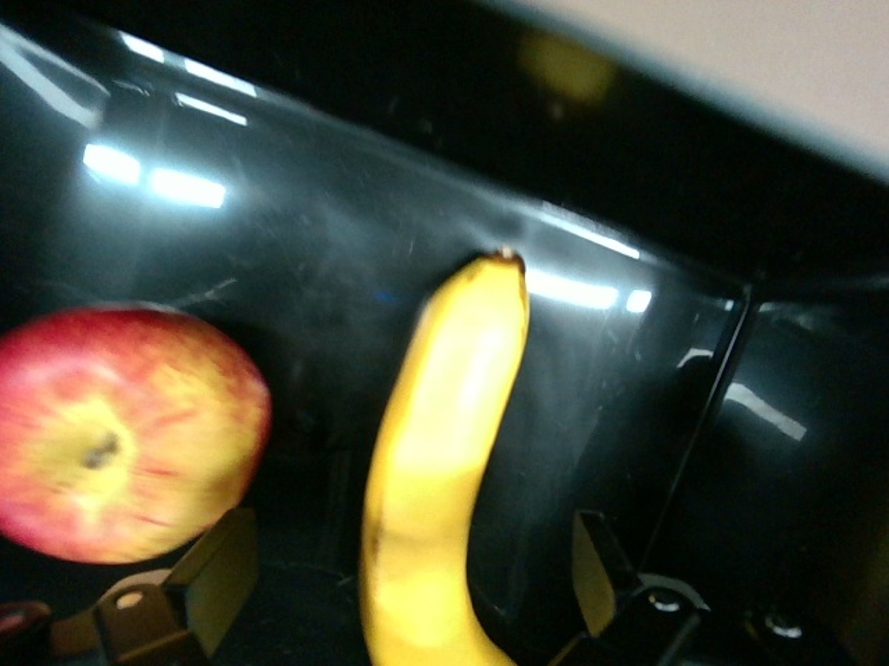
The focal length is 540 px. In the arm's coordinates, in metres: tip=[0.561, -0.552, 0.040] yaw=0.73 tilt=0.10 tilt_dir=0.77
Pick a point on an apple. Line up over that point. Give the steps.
Apple: at (118, 433)
Spot straight below the gripper: (415, 542)
Gap right in the picture ~ -0.075 m
Gap up in the picture ~ 0.043 m
Picture right, in the arm's axes = (cos(yaw), sin(yaw)) = (cos(0.73), sin(0.73)) = (0.745, 0.667)
Picture up, in the arm's axes = (-sin(yaw), cos(yaw)) = (-0.667, 0.745)
Move = gap right * picture right + gap up * picture up = -0.075 * (0.745, 0.667) + 0.043 * (-0.667, 0.745) = (-0.085, -0.018) m
Goal = tip + move = (0.561, -0.552) + (-0.085, -0.018) = (0.476, -0.570) m
Length of the move = sqrt((-0.085)**2 + (-0.018)**2) = 0.087 m
Already lined up (within 0.02 m)? 0.087 >= 0.02, so no
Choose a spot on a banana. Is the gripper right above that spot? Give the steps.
Banana: at (445, 458)
Spot straight below the gripper: (415, 542)
Gap right in the picture ~ 0.010 m
Gap up in the picture ~ 0.027 m
Picture right, in the arm's axes = (cos(yaw), sin(yaw)) = (cos(0.73), sin(0.73)) = (0.745, 0.667)
Picture up, in the arm's axes = (-sin(yaw), cos(yaw)) = (-0.667, 0.745)
Move = gap right * picture right + gap up * picture up = 0.010 * (0.745, 0.667) + 0.027 * (-0.667, 0.745) = (-0.011, 0.027) m
Goal = tip + move = (0.561, -0.552) + (-0.011, 0.027) = (0.550, -0.525) m
Length of the move = sqrt((-0.011)**2 + 0.027**2) = 0.029 m
Lined up (within 0.02 m)? 0.029 >= 0.02, so no
